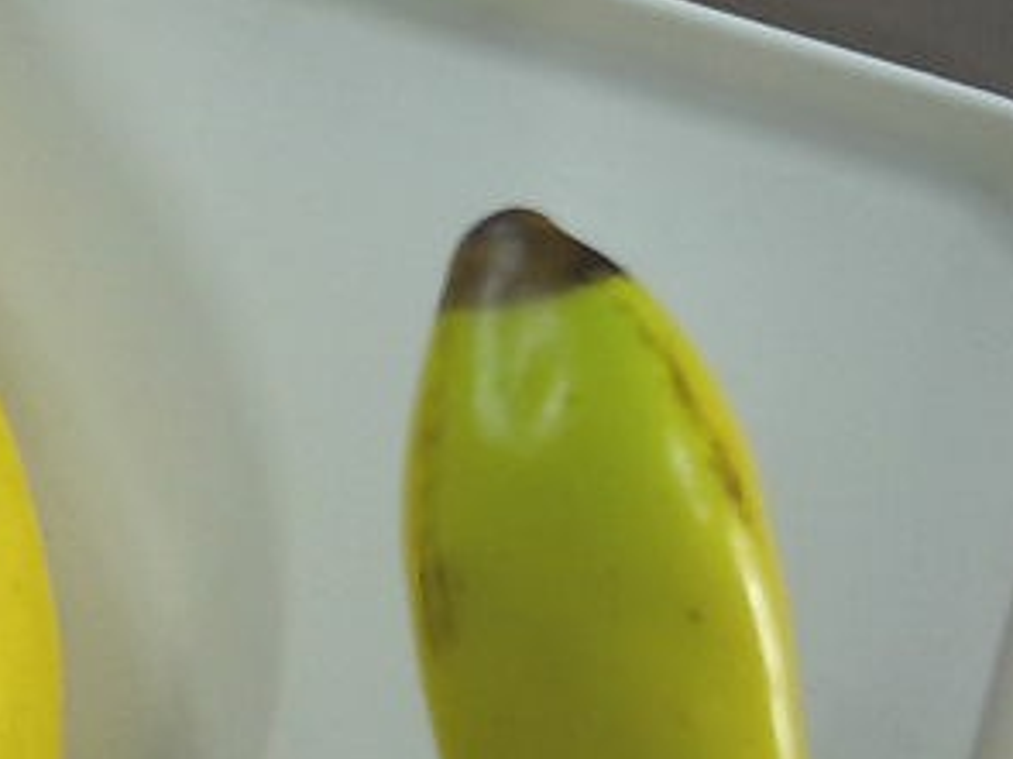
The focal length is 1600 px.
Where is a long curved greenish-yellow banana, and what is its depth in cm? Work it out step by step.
Location: (592, 564)
Endpoints: (416, 634), (782, 579)
Size in the image = √((782 - 416)² + (634 - 579)²) = 370 px
Actual size ≈ 3.4 cm
Distance from the camera = focal length · actual size / size in the image = 1600 · 3.4 / 370 = 14.7 cm
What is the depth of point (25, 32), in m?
0.23
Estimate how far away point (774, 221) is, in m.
0.23
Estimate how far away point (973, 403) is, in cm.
22.6
